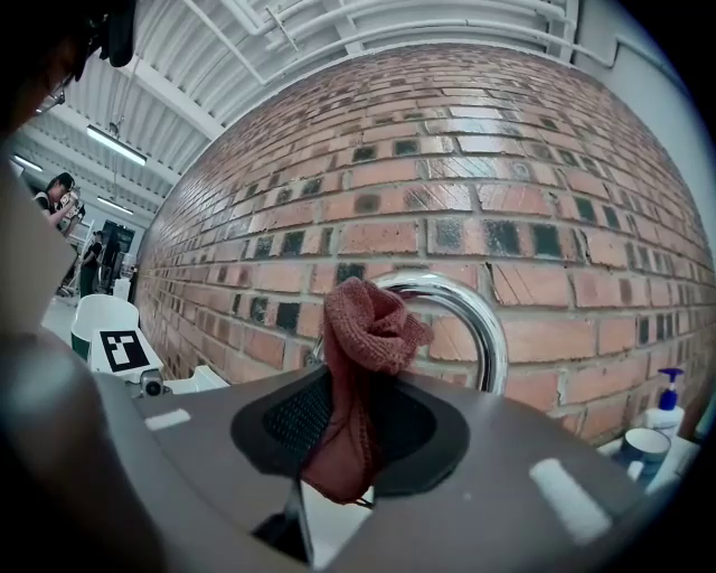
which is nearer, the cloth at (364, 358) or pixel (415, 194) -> cloth at (364, 358)
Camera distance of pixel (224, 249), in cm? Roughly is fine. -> 37
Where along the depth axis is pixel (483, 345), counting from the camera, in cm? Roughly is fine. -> 10
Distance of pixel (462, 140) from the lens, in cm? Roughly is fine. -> 21
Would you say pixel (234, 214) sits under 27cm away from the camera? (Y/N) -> N
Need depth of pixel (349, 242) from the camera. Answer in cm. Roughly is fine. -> 24
